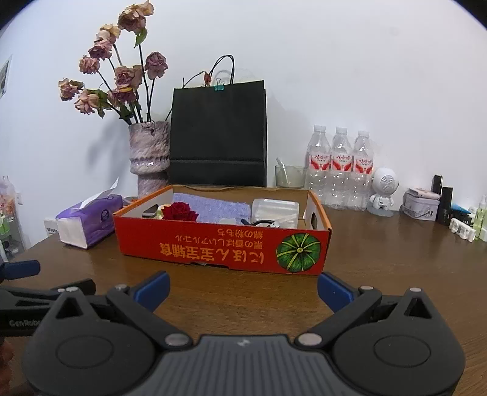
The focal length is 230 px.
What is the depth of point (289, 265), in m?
0.294
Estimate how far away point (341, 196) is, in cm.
58.1
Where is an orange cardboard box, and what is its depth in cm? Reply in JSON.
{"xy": [247, 248], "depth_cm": 29.3}
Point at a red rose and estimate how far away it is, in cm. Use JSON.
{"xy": [180, 210], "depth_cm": 32.0}
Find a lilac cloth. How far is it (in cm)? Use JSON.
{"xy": [210, 209], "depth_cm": 38.6}
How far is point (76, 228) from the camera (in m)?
0.335
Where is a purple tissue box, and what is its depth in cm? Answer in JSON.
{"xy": [83, 227], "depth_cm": 33.4}
